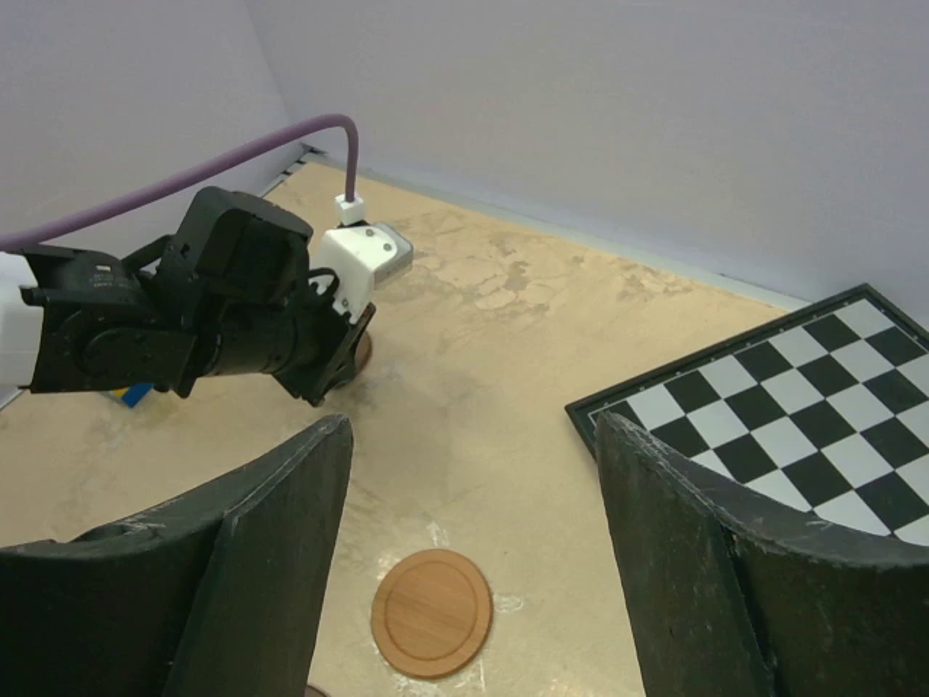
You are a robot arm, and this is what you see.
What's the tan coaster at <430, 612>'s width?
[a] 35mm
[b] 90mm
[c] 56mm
[b] 90mm
